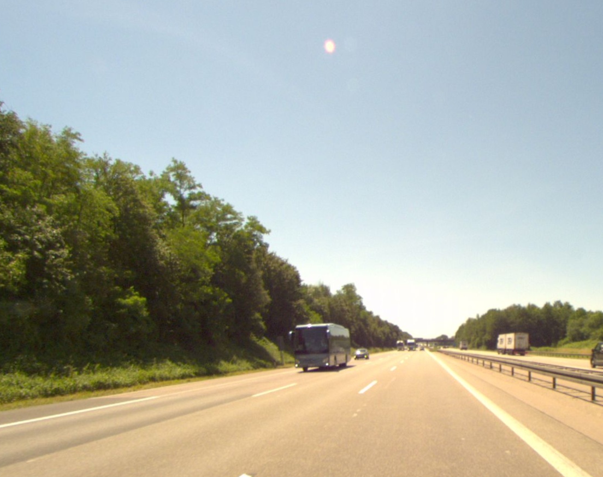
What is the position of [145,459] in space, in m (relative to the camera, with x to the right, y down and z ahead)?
(-2.45, 3.54, 8.15)

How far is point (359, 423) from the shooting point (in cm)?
1031

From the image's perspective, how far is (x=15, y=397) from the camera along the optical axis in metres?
20.3

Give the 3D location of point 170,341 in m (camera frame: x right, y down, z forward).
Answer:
(-9.10, 7.63, 38.42)

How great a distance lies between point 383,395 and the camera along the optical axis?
643 inches

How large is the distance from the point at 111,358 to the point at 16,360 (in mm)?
6786

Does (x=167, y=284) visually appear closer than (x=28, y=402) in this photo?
No

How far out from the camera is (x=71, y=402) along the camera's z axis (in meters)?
20.0

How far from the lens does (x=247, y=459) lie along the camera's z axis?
7.59 m

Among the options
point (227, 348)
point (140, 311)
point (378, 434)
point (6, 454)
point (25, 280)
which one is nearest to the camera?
point (378, 434)

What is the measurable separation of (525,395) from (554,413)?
4.56 m

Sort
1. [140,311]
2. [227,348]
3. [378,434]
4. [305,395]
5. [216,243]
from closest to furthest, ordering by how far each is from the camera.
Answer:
1. [378,434]
2. [305,395]
3. [140,311]
4. [227,348]
5. [216,243]

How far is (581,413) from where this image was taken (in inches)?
388

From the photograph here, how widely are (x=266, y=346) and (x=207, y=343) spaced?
1412cm

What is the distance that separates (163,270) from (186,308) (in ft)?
10.2

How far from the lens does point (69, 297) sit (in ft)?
94.0

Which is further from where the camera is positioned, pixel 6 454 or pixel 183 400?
pixel 183 400

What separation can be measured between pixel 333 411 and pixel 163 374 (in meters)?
19.4

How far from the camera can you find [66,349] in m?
27.7

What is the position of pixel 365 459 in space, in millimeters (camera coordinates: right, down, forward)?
(904, 3216, 6849)

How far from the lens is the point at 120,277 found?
39916 millimetres

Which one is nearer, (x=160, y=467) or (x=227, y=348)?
(x=160, y=467)

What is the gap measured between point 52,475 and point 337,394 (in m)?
11.3
